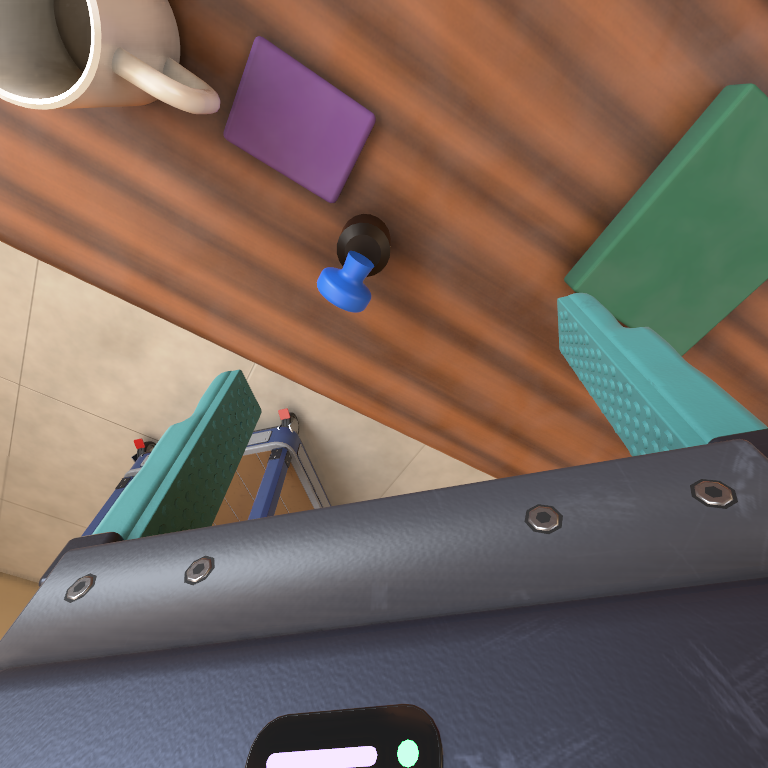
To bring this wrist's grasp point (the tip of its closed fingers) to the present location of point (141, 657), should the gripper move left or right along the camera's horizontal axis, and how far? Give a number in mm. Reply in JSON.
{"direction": "left", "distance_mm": 35}

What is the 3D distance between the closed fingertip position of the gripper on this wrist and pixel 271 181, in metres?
0.20

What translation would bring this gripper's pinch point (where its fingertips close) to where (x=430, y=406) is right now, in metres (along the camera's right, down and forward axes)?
(0.037, 0.029, 0.235)

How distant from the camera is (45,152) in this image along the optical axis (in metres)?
0.28

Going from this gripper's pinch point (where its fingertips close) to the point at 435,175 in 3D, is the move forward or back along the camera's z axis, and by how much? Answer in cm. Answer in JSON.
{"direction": "forward", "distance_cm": 13.4}

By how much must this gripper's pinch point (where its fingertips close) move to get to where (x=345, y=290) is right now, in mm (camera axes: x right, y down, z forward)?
(-28, -49, 112)

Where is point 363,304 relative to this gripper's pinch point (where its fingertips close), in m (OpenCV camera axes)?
(-0.018, -0.042, 0.122)

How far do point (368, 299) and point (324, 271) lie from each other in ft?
0.11

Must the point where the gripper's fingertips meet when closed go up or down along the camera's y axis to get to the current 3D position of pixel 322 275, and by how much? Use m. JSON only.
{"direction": "up", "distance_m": 0.059}

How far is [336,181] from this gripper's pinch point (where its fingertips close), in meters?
0.18

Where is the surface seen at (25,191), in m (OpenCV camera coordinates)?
(-0.247, -0.133, 0.296)

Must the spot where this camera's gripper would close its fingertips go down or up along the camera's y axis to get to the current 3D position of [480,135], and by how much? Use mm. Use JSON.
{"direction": "up", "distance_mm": 149}

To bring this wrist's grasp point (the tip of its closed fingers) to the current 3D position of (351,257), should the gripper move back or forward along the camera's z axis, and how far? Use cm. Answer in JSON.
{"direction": "forward", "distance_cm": 11.1}

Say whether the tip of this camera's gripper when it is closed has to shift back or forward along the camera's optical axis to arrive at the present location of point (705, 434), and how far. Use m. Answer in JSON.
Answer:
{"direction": "back", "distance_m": 0.075}

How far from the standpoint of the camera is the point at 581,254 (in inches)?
12.29

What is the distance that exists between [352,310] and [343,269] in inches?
1.03

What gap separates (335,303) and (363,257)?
0.04 metres

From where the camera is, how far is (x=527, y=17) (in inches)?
9.53

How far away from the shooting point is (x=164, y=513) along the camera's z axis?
0.10 meters

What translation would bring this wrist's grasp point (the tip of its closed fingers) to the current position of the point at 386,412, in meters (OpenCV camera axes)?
(-0.002, 0.035, 0.239)
